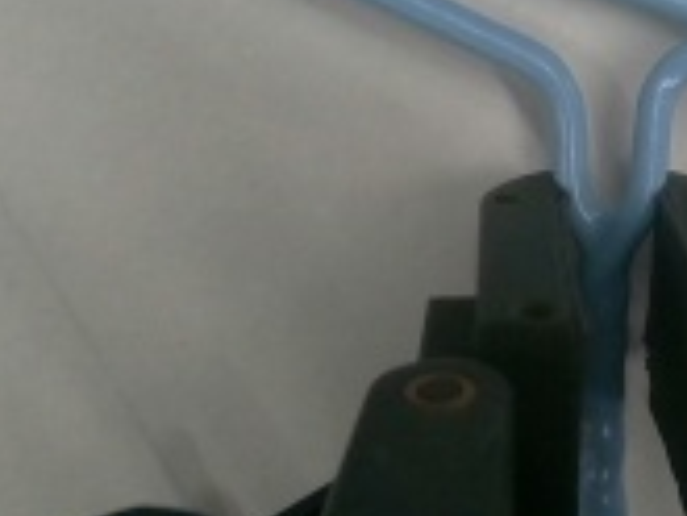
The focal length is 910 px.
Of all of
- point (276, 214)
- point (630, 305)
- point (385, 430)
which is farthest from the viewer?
point (276, 214)

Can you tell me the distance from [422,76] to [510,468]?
0.197ft

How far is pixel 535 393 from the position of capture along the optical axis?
0.232 feet

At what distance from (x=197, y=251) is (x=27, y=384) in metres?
0.027

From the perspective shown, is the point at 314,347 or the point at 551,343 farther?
the point at 314,347

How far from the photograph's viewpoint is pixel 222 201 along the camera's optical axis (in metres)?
0.115

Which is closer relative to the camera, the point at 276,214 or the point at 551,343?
the point at 551,343

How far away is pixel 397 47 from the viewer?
0.358 ft

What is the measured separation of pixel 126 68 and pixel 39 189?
1.8 cm

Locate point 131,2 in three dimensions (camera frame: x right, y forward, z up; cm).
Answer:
(-2.5, 11.4, 3.1)

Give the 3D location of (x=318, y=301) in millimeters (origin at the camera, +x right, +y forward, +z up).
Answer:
(-3, 115, -5)

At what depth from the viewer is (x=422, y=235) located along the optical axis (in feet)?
0.365

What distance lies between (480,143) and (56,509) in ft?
0.231

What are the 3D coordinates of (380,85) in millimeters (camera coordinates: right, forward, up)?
(5, 110, 21)

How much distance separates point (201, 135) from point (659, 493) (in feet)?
0.236

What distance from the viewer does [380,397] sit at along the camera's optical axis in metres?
0.068

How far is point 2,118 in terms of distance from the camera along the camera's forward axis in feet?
0.391

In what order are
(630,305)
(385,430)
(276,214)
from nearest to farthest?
1. (385,430)
2. (630,305)
3. (276,214)

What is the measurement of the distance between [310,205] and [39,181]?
0.033 metres

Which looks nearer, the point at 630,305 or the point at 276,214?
the point at 630,305

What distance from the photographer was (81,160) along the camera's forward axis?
11.8cm

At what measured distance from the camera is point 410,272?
0.112 meters

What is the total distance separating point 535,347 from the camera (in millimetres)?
70
